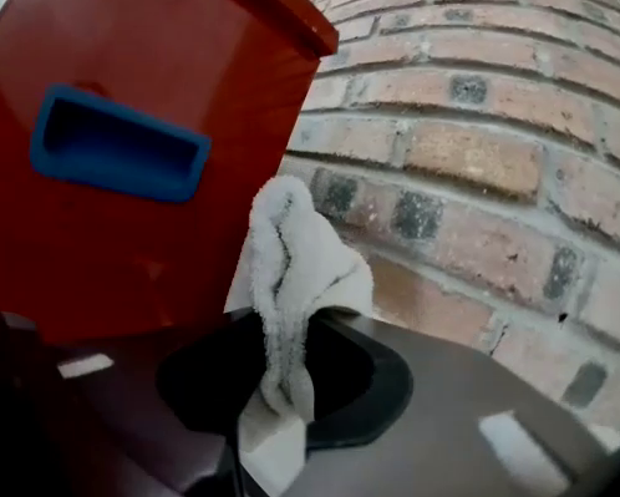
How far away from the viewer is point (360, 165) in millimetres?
168

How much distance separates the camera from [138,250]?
0.243ft

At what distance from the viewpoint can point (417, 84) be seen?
127 millimetres

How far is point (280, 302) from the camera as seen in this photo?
9.4 centimetres

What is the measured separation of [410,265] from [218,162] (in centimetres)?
15.4

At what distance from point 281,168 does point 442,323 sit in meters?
0.236

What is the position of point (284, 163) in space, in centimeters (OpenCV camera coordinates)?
(-3.3, -11.1, 22.9)

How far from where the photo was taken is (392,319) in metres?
0.152

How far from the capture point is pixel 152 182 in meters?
0.066

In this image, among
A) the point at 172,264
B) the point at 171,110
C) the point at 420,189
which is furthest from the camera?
the point at 420,189

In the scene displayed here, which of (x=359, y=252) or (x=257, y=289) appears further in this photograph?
(x=359, y=252)

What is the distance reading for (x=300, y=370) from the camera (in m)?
0.101

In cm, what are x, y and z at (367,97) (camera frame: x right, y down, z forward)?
(6.6, -15.6, 15.8)

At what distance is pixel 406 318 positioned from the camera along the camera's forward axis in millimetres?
145

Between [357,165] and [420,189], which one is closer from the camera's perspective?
[420,189]

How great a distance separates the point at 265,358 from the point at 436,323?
0.124 m

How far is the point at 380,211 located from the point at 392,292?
0.226ft

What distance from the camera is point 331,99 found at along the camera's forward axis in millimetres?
185

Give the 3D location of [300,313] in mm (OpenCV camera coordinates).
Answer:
(-4, 32, 93)

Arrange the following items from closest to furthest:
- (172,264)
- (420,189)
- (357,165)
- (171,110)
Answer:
(171,110) < (172,264) < (420,189) < (357,165)

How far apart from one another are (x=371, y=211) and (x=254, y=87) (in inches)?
5.24

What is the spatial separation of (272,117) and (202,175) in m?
0.057
